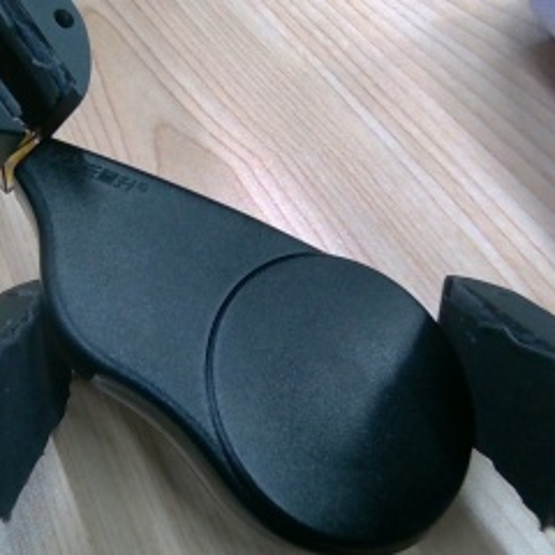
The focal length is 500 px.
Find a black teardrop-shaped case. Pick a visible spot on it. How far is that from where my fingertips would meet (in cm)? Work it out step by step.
Where the fingertips would meet: pixel (248, 306), depth ≈ 11.2 cm
Black teardrop-shaped case: pixel (241, 371), depth ≈ 7.0 cm
Forward = object depth − fingertip depth = 7.0 − 11.2 = -4.2 cm
Right of the fingertips ≈ -0.4 cm
Down from the fingertips ≈ 0.6 cm
Straight-line distance = √(forward² + right² + down²) = √((-4.2)² + (-0.4)² + 0.6²) = 4.3 cm
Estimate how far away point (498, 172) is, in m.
0.130
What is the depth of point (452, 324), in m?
0.081
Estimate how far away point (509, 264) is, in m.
0.116
